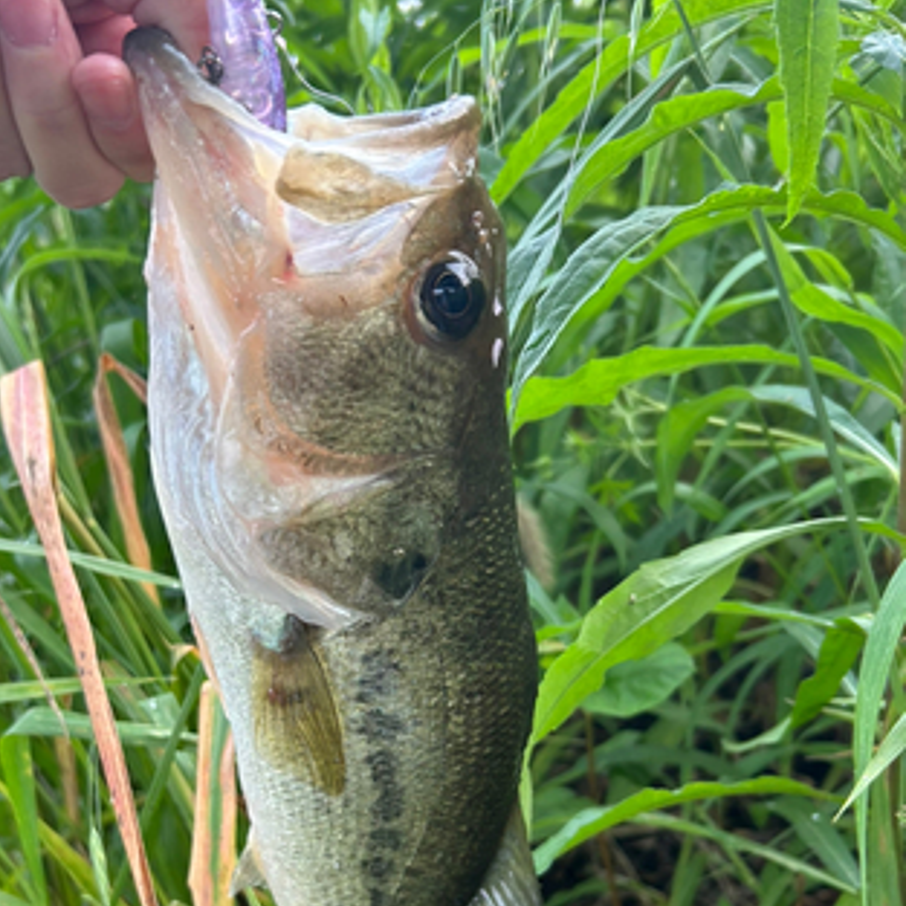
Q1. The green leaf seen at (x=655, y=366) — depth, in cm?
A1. ~52.5 cm

